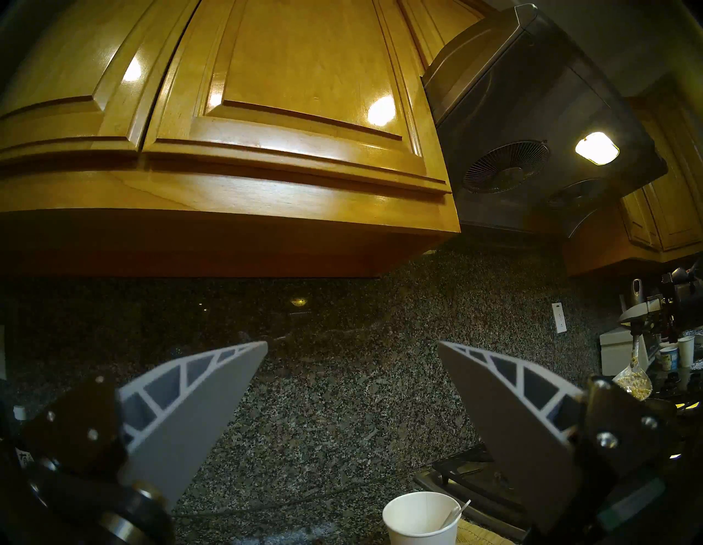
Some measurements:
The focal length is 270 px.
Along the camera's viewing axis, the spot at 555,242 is 100.6 cm out.
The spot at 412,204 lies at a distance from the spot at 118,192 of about 36.7 cm.
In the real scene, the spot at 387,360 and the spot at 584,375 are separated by 92.0 cm, point to point.
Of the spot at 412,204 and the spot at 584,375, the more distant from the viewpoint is the spot at 584,375.
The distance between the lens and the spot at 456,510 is 25.1 cm.
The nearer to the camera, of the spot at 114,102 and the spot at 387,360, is the spot at 114,102.
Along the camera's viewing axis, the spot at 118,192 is 24.1 cm out.
